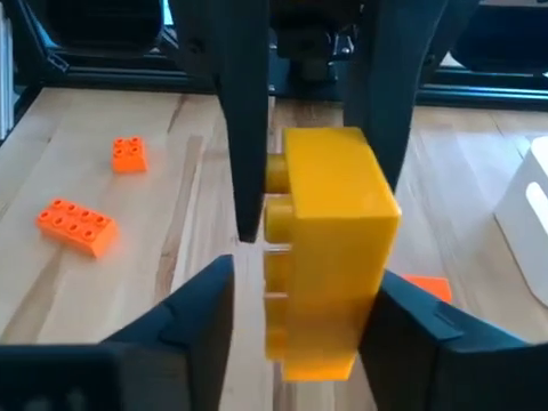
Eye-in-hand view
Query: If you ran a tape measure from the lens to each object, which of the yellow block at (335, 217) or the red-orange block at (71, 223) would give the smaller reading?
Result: the yellow block
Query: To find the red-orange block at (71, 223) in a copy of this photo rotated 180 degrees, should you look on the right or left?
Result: right
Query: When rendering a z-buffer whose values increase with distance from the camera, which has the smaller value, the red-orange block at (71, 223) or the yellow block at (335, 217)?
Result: the yellow block
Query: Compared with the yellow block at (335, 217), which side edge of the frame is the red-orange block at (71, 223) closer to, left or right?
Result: left
